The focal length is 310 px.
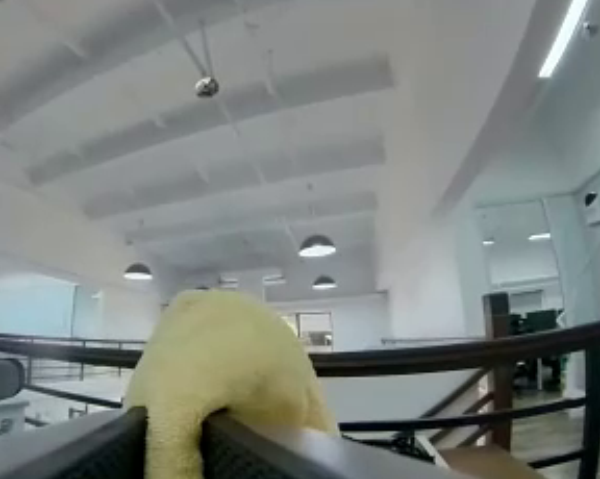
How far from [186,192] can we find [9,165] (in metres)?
3.09

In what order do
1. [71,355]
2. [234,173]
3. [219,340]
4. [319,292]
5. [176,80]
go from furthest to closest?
[319,292] > [234,173] > [176,80] > [71,355] > [219,340]

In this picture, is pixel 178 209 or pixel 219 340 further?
pixel 178 209

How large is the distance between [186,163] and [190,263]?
340.0 centimetres

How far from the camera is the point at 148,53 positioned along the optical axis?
2.42 metres

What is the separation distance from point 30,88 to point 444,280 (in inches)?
213.58

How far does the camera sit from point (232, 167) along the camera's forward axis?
504.0 centimetres

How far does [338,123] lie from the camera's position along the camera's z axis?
4406mm

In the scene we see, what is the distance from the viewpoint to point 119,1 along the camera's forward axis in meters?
2.03

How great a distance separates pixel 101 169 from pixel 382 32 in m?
4.27

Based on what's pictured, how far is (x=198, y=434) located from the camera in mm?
90

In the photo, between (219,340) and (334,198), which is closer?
(219,340)

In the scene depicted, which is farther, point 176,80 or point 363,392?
point 176,80

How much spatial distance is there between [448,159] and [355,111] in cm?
188.8

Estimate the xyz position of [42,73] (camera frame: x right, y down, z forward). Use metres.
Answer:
(-2.566, -1.889, 2.347)

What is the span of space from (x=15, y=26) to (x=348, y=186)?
5.38 meters

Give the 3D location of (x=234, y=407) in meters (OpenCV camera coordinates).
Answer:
(-0.019, 0.057, 0.098)

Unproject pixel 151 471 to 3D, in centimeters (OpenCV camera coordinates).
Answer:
(-4.3, 7.9, 8.1)

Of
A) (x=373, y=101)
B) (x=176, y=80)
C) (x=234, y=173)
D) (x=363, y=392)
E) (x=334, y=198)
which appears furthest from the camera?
(x=334, y=198)

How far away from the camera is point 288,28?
2882mm

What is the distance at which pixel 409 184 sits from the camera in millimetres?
4109

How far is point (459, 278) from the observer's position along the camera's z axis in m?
3.57

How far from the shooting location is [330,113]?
13.730ft
